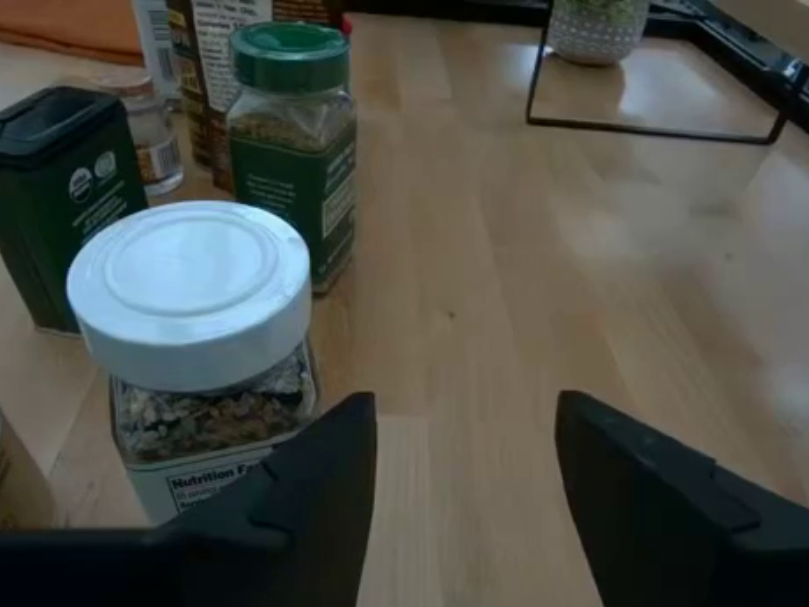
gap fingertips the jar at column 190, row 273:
5.9 centimeters
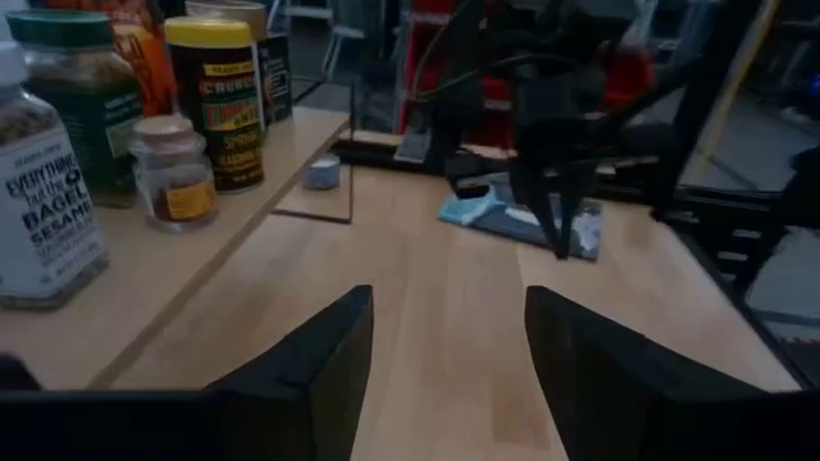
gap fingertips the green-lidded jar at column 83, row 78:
24.3 centimeters
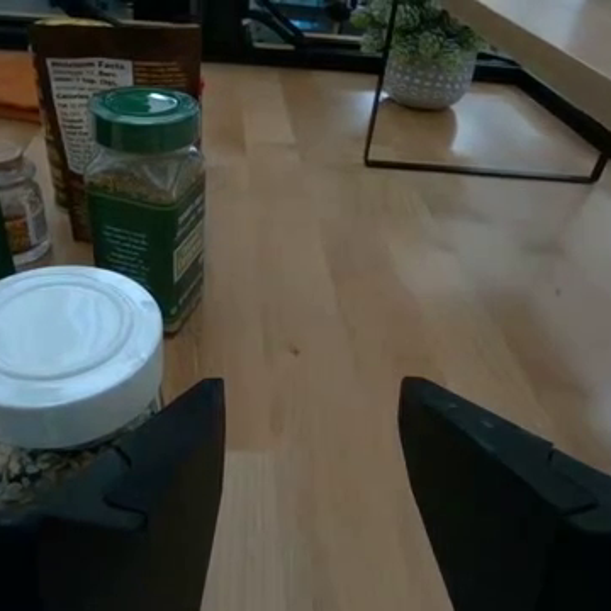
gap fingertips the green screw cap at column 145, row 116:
15.7 centimeters
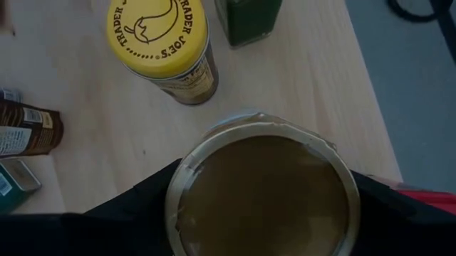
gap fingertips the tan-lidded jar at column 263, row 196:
3.8 centimeters
